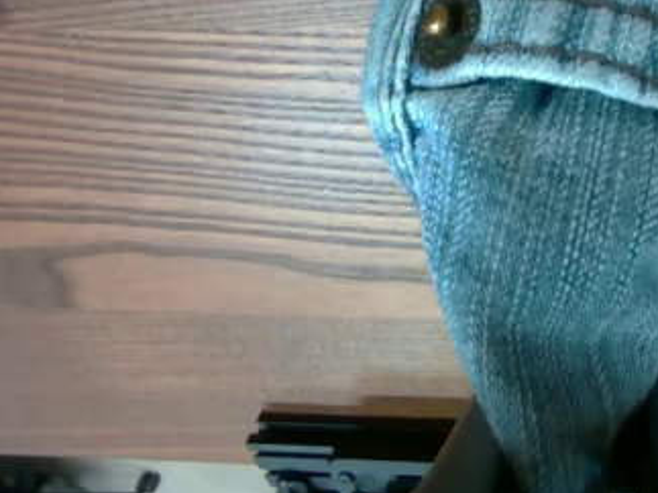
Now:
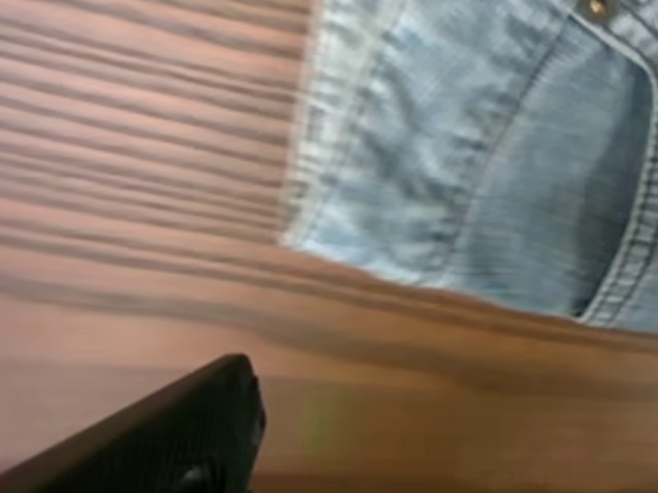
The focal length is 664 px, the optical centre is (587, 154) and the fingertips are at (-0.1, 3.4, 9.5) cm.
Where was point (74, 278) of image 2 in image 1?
[337, 257]
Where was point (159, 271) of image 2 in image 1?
[386, 248]
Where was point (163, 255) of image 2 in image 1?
[384, 236]
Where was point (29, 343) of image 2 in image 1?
[326, 304]
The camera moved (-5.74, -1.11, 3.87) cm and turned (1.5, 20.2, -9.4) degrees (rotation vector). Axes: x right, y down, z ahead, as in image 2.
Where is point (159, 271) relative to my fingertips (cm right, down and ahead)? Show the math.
Match in image 1: (386, 248)
Lens distortion: small
Without the rotation = (386, 248) rotated by (-1.5, -20.2, 9.4) degrees = (67, 224)
Parallax in x = 67 − 159 = -92 px
Pixels from centre = 67 − 587 = -520 px
Depth = (focal length × move right − pixels from centre × move ahead) / parallax = (664 × (-5.74) − (-520) × 3.87) / (-92) = (-3811.36 − (-2012.4)) / (-92) = -1798.96 / (-92) = 19.6 cm
Right of the camera ≈ -12.8 cm
Down from the camera ≈ 3.5 cm
Offset = (right, down, depth) − fingertips = (-12.8, 3.5, 19.6) − (-0.1, 3.4, 9.5) = (-12.7, 0.1, 10.1) cm
Is that point where the fingertips would close? no
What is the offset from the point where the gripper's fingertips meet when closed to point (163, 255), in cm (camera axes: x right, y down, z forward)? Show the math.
Match in image 1: (384, 236)
Lens distortion: small
Without the rotation = (384, 236) rotated by (-1.5, -20.2, 9.4) degrees = (67, 209)
Parallax in x = 67 − 163 = -96 px
Pixels from centre = 67 − 587 = -520 px
Depth = (focal length × move right − pixels from centre × move ahead) / parallax = (664 × (-5.74) − (-520) × 3.87) / (-96) = (-3811.36 − (-2012.4)) / (-96) = -1798.96 / (-96) = 18.7 cm
Right of the camera = (x − centre x) × depth / focal length = (163 − 587) × 18.7 / 664 = -11.9 cm
Down from the camera = (y − centre y) × depth / focal length = (255 − 154) × 18.7 / 664 = 2.8 cm
Offset = (right, down, depth) − fingertips = (-11.9, 2.8, 18.7) − (-0.1, 3.4, 9.5) = (-11.8, -0.6, 9.2) cm
Is that point where the fingertips would close? no
